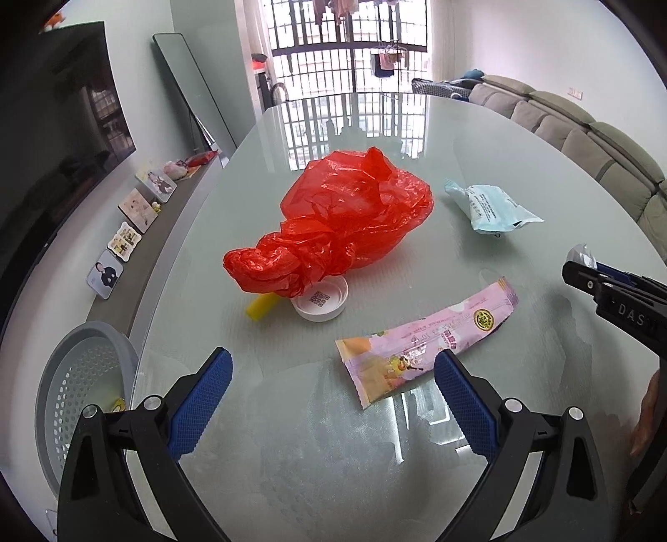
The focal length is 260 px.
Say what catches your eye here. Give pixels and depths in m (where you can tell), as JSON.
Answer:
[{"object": "blue packet", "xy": [488, 207], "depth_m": 0.197}, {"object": "pink wrapper", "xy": [430, 340], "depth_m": 0.135}, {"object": "white cap", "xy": [320, 298], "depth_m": 0.172}, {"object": "red bag", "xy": [338, 225], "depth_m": 0.162}, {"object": "basket", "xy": [63, 400]}]

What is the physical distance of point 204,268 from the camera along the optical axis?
0.223 metres

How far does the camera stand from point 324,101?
71.1 cm

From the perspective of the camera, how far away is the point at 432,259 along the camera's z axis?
0.206 m

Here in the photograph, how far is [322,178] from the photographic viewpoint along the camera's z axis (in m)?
0.152

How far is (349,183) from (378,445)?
15.7 centimetres

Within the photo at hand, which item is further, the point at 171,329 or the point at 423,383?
the point at 171,329

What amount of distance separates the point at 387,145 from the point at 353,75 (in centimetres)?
376.0

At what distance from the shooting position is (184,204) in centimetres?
106.6

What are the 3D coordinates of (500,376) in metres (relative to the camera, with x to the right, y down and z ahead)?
(0.111, 0.065, 0.133)

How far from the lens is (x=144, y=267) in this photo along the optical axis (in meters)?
0.788

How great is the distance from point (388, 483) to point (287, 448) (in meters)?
0.061

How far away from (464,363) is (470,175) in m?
0.279

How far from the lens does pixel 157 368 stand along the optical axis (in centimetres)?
15.6

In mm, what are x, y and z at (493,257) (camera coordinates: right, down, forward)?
(148, -19, 201)

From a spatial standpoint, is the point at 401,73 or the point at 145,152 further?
the point at 401,73

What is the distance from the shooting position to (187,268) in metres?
0.226

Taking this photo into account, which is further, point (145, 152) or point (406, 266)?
point (145, 152)
